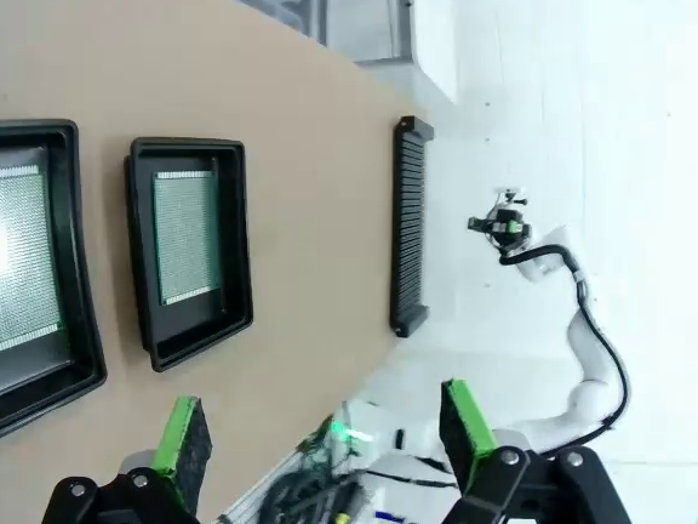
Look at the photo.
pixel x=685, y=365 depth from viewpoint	1.64 m
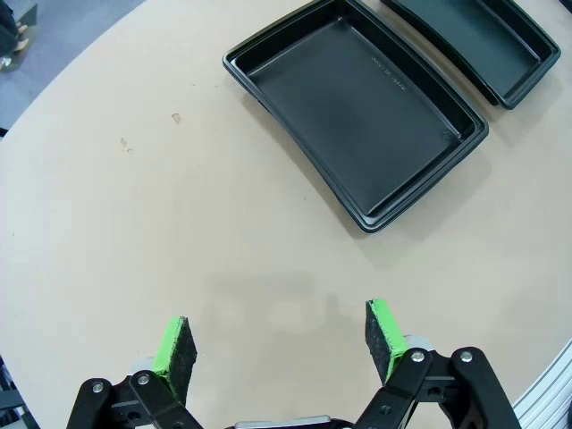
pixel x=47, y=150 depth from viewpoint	0.29 m
